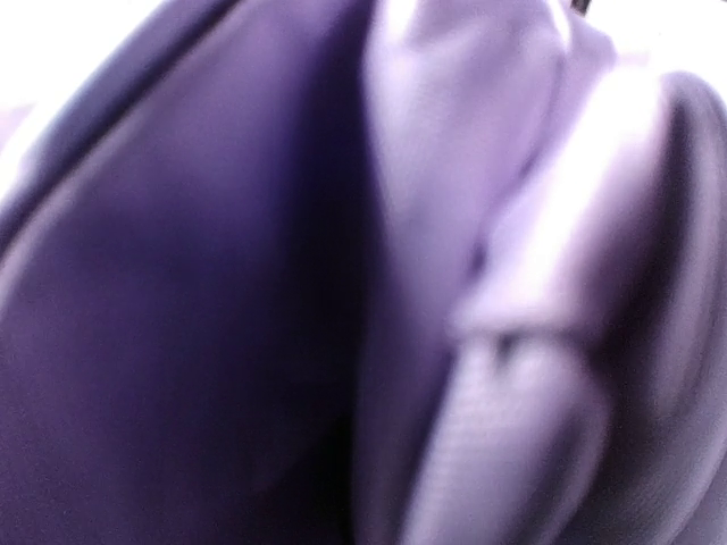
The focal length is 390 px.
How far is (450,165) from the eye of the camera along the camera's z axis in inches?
2.58
